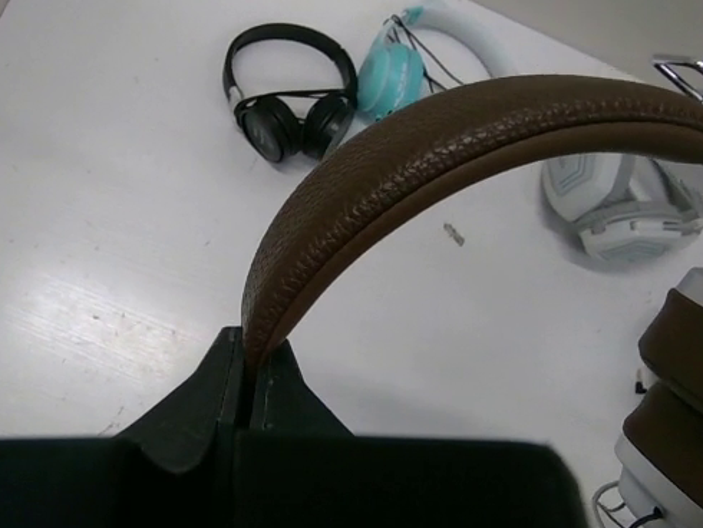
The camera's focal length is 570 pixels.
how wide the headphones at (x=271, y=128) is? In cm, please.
14cm
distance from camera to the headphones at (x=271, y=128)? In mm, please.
It's roughly 558mm from the lens.
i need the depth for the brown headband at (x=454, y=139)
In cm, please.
About 10cm.
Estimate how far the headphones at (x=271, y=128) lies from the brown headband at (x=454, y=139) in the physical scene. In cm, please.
The distance is about 47cm.
